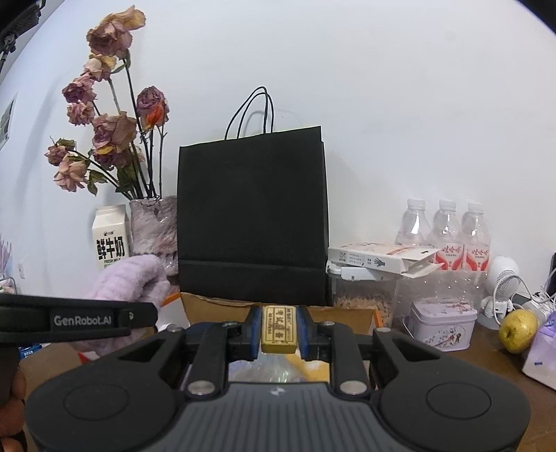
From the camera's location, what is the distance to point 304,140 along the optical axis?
1.072 ft

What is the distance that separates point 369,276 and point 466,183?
27.6 cm

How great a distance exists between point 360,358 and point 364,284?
0.31m

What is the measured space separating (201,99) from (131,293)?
47.9 centimetres

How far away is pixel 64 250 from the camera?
695 mm

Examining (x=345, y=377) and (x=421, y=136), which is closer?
(x=345, y=377)

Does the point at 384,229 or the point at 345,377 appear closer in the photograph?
the point at 345,377

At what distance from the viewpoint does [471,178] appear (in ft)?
1.21

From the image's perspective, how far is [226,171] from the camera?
378 mm

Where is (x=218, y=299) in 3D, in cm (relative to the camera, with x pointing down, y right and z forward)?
(7.7, -9.6, 40.1)

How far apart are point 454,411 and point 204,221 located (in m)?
0.40

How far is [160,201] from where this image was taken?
1.336 ft

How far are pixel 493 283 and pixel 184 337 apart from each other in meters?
0.49

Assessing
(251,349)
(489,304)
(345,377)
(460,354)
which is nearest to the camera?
(345,377)

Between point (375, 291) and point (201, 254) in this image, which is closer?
point (375, 291)

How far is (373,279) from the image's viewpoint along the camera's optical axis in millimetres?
340

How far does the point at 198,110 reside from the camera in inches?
18.89

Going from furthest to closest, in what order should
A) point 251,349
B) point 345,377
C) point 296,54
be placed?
point 296,54, point 251,349, point 345,377

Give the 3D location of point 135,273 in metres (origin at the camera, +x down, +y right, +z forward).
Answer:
(0.017, -0.106, 0.170)

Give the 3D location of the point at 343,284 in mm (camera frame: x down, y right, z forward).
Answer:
(50, 96, 371)

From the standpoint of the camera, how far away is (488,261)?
37.1 cm

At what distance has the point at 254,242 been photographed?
0.38 meters

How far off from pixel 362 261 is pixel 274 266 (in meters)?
0.13
